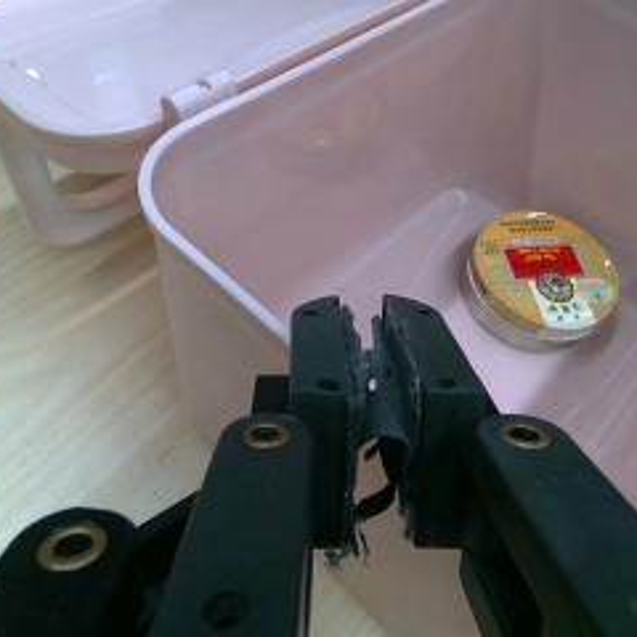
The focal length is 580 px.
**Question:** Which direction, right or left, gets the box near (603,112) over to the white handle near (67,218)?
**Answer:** Left.

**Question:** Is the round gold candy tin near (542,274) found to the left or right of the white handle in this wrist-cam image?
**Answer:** Right.

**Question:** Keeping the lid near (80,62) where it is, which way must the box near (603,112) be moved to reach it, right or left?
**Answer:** Left.

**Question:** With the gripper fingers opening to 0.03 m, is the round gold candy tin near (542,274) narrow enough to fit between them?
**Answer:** No.

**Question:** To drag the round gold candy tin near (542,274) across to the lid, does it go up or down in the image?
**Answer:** Up.

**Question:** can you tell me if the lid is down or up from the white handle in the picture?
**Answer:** Up.

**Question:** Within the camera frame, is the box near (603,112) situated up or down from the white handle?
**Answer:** Up.

